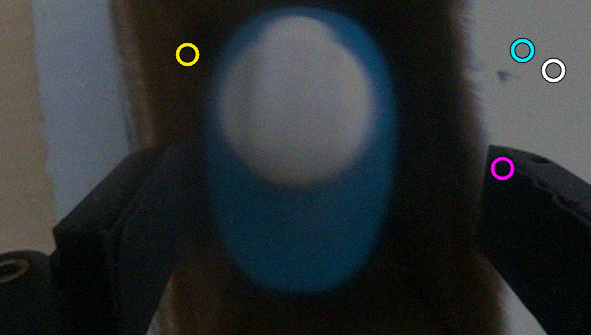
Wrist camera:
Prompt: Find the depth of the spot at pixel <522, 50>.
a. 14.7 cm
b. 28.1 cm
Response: b

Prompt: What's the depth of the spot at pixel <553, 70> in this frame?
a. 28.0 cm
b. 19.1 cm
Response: a

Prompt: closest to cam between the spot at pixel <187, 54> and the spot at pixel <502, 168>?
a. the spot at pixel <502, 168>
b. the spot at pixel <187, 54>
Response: a

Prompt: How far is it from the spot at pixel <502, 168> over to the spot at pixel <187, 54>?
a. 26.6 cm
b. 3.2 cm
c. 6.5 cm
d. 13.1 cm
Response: d

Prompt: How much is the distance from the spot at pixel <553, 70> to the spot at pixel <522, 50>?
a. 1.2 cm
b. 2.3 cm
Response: b

